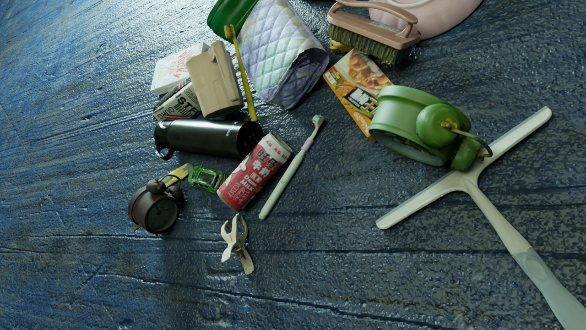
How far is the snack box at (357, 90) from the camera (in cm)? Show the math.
Opposite edges: (325, 72), (375, 141)
Actual size across the line of sight ≈ 13.0 cm
Apparent size = √((375 - 325)² + (141 - 72)²) = 85 px
Focal length ≈ 420 px
Depth = focal length · actual size / apparent size = 420 · 13.0 / 85 = 64.2 cm
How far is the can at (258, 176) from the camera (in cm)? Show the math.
Opposite edges: (282, 140), (226, 204)
Actual size across the line of sight ≈ 14.0 cm
Apparent size = √((282 - 226)² + (204 - 140)²) = 85 px
Depth = focal length · actual size / apparent size = 420 · 14.0 / 85 = 69.2 cm
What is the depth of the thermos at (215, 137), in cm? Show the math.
Opposite edges: (153, 138), (263, 137)
Actual size across the line of sight ≈ 20.2 cm
Apparent size = √((263 - 153)² + (138 - 137)²) = 110 px
Depth = focal length · actual size / apparent size = 420 · 20.2 / 110 = 77.1 cm
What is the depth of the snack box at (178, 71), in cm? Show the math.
Opposite edges: (150, 88), (209, 46)
Actual size across the line of sight ≈ 16.3 cm
Apparent size = √((209 - 150)² + (88 - 46)²) = 72 px
Depth = focal length · actual size / apparent size = 420 · 16.3 / 72 = 95.1 cm
